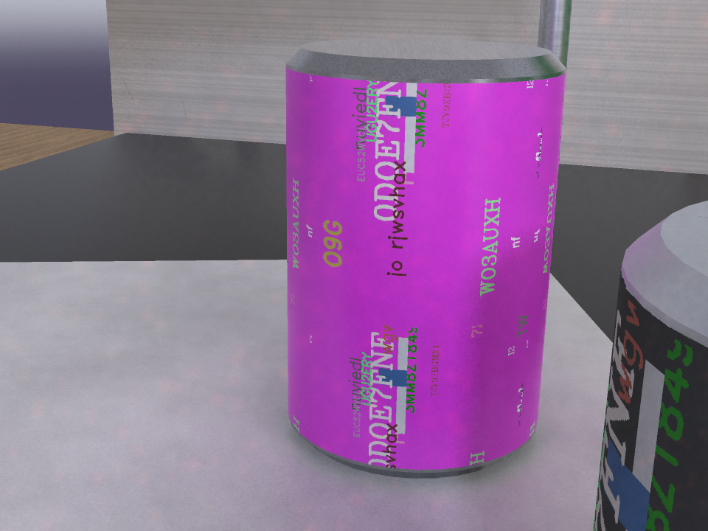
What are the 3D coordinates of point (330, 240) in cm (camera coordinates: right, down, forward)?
(-0.6, -0.6, 23.8)

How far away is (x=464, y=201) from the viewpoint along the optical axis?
0.226 m

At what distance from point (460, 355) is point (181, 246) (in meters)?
0.279

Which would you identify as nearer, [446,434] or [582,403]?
[446,434]

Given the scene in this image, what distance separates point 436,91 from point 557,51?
0.702 feet

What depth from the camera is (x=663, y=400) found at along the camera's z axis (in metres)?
0.099

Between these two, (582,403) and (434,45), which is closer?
(434,45)

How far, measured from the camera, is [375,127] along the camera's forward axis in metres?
0.223

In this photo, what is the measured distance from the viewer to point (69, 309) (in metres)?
0.372

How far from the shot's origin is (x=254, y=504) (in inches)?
9.43

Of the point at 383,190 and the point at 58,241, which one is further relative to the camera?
the point at 58,241

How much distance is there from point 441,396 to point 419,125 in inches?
2.74

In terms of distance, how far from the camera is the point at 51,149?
4.375 metres

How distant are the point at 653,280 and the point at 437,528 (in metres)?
0.142

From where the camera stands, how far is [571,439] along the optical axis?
0.903ft

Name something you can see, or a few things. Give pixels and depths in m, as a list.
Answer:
- can (419, 248): 0.229 m

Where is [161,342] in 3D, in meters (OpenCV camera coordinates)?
(-0.069, 0.028, 0.341)

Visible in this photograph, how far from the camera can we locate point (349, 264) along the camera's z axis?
23.6cm
